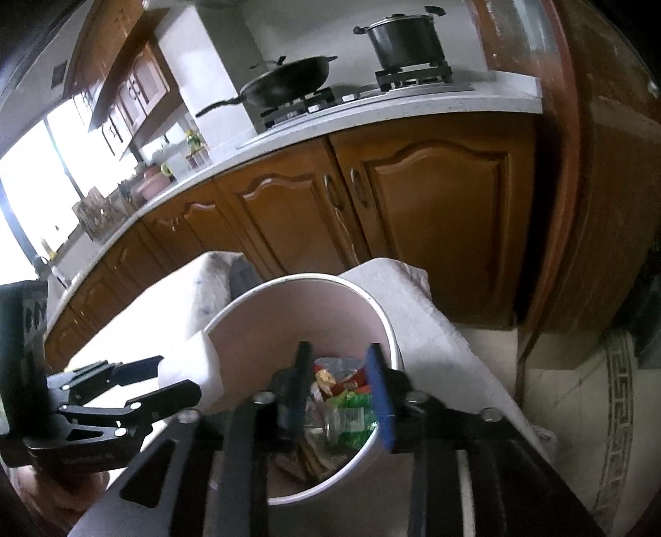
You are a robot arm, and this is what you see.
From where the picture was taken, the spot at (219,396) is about 15.1 centimeters away.
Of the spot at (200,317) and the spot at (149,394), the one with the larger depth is the spot at (200,317).
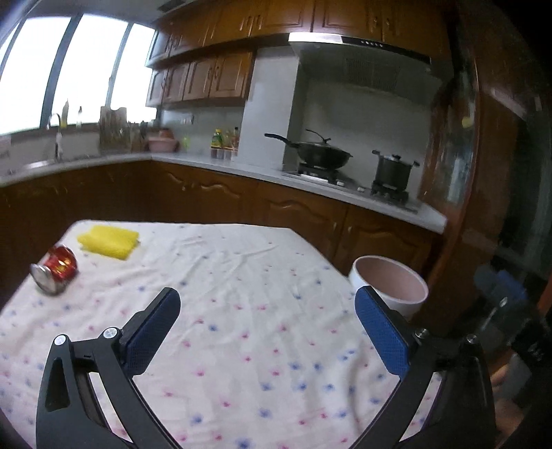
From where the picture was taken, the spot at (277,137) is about 105.0 centimeters away.
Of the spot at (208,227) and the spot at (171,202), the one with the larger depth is the spot at (171,202).
